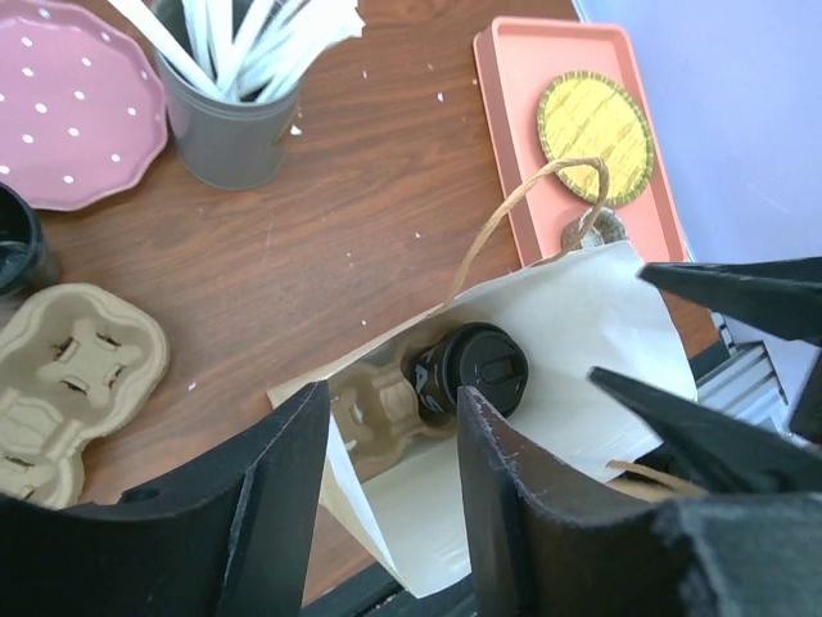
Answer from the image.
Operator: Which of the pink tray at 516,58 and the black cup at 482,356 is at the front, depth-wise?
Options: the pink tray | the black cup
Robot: the black cup
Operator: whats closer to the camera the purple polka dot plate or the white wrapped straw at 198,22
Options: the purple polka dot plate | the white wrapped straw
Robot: the white wrapped straw
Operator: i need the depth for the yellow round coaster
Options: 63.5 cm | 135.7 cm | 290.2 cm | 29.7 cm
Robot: 63.5 cm
